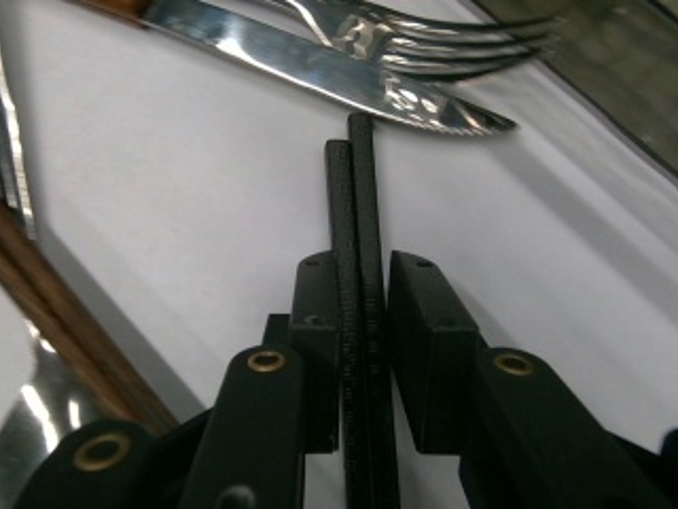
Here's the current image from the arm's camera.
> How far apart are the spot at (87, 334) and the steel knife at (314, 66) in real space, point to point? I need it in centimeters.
8.9 centimeters
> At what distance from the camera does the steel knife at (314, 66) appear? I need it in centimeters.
12.5 centimeters
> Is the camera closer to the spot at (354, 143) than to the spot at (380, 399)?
No
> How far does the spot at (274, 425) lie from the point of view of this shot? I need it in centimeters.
5.5 centimeters
